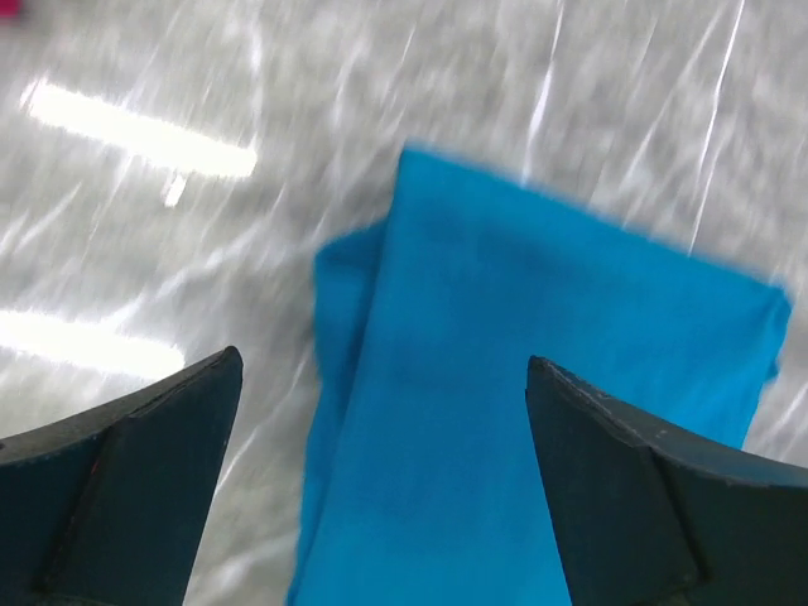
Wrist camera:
gripper lateral delta to the teal cloth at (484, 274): Right 4cm
camera-to-teal cloth distance: 22cm
